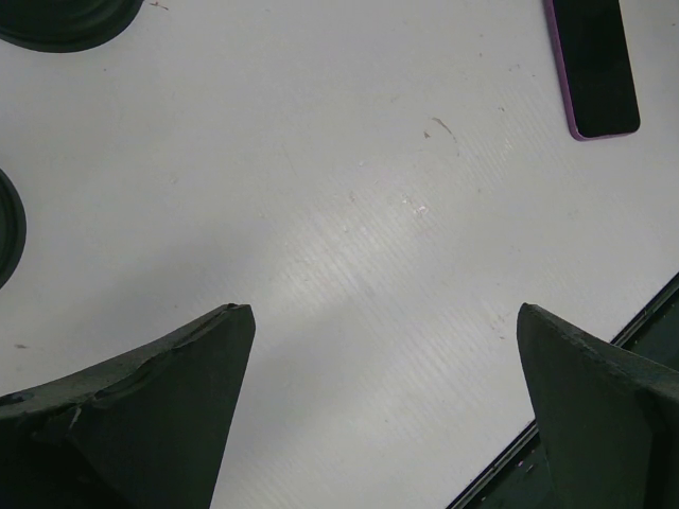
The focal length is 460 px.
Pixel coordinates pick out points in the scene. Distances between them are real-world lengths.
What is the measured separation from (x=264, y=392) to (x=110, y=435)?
9.88 inches

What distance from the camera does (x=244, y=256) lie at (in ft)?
1.07

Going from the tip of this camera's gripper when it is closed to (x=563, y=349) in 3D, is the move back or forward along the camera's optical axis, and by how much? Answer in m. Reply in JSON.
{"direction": "back", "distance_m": 0.045}

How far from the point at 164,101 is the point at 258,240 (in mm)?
112

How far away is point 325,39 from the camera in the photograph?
1.139 feet

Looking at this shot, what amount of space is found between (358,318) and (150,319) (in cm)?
13.9

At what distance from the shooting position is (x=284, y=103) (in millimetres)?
338

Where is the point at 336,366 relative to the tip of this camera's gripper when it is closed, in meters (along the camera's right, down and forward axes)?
(-0.015, 0.060, 0.182)

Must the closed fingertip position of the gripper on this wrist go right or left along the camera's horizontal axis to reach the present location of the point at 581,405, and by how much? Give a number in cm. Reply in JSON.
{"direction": "right", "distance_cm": 3.8}

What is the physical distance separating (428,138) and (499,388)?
205 mm

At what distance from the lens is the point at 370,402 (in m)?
0.33

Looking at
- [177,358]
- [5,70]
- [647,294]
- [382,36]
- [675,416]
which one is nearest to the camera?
[675,416]

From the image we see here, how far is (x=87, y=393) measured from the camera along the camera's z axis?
8.0 cm

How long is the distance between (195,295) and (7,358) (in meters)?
0.11

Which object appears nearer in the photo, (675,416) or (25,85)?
(675,416)

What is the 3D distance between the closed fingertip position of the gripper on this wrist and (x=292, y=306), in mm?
187

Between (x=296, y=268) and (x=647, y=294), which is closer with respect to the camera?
(x=296, y=268)

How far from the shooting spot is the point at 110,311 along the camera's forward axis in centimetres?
31.0

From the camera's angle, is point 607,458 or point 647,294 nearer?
point 607,458

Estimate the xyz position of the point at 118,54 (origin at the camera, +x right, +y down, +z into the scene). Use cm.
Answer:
(-14.7, -13.3, 32.2)

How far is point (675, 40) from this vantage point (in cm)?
40.6

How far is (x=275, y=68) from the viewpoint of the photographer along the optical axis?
0.34 meters

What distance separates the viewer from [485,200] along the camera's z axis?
1.181 feet

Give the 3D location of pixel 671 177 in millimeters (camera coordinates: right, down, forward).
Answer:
(306, -71, 395)

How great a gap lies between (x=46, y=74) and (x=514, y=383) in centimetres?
39.5

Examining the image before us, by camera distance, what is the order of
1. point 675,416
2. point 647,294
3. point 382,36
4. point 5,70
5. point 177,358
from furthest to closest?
point 647,294 > point 382,36 > point 5,70 > point 177,358 > point 675,416

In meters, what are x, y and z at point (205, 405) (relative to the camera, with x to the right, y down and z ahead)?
(-0.033, 0.037, 0.117)
